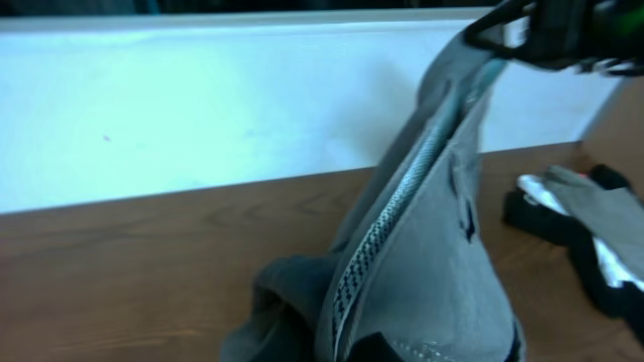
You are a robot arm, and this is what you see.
The z-distance from the camera to the point at <510, 141> is 95.3 centimetres.
The distance from the camera to the point at <528, 93> exceeds that to the point at <148, 155> by 14.1 centimetres.
Taking depth into account, the point at <510, 141> and the point at <528, 93> are 16.1 centimetres apart.
The distance from the camera to the point at <105, 87> is 58.1 centimetres.
Depth comparison of the point at <244, 314> and the point at <157, 149>: the farther is the point at <157, 149>.
In camera coordinates, the point at <160, 252> has a depth of 66.0 centimetres.
